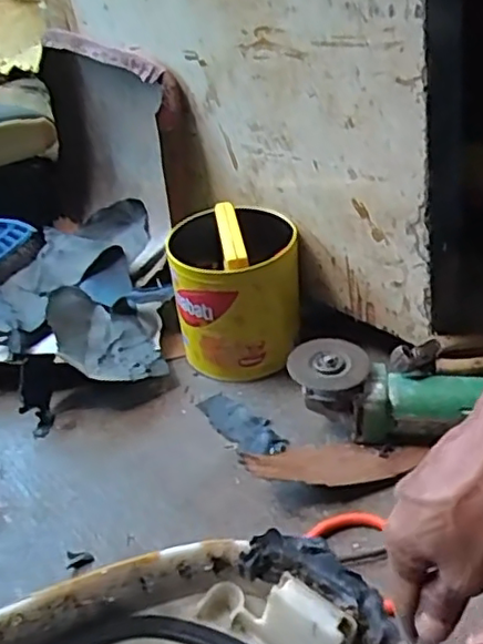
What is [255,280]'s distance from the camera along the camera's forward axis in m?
0.715

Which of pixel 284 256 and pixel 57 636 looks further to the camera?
pixel 284 256

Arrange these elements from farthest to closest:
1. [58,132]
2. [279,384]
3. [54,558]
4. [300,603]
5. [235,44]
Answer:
[58,132] > [279,384] > [235,44] > [54,558] > [300,603]

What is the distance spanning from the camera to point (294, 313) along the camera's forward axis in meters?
0.762

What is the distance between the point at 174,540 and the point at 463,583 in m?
0.323

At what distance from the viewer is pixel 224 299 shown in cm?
72.0

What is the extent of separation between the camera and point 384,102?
0.588 metres

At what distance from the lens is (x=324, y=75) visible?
24.71 inches

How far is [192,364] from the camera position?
799 millimetres

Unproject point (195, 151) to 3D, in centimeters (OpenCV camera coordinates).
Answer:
(-5.8, -21.7, 83.2)

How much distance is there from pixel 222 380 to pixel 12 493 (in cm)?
25.3

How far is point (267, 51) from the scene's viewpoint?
2.165ft

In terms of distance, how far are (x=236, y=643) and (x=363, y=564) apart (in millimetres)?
184

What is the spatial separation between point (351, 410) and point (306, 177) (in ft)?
0.824

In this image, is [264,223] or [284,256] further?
[264,223]

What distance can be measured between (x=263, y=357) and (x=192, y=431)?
11.6cm

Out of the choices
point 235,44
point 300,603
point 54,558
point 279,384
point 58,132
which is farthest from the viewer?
point 58,132

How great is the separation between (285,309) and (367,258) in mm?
109

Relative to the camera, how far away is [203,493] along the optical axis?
665 mm

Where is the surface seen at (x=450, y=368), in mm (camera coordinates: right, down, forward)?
(211, 46, 685)

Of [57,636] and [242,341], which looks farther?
[242,341]

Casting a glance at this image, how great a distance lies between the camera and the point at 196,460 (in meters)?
0.703

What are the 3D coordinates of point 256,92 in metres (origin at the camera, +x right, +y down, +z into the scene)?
(0.016, -0.246, 0.699)
